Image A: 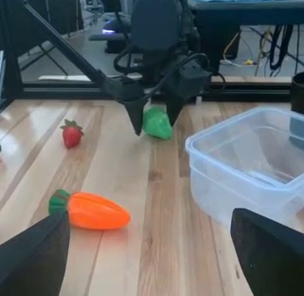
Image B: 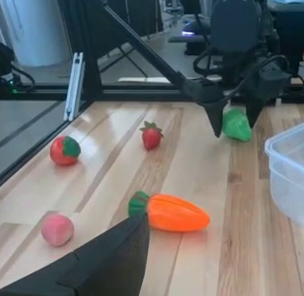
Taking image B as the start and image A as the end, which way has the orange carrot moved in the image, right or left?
left
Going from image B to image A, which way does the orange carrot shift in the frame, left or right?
left
